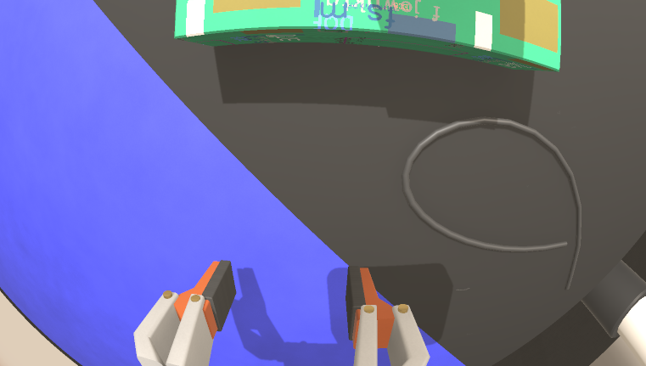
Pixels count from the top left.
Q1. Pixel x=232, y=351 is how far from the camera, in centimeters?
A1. 21.4 cm.

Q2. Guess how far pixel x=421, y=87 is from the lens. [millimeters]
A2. Roughly 132 mm from the viewpoint.

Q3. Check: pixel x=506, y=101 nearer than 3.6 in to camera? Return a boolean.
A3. False

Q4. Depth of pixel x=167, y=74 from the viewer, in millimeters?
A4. Roughly 132 mm.

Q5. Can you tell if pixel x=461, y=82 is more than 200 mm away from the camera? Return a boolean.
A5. False

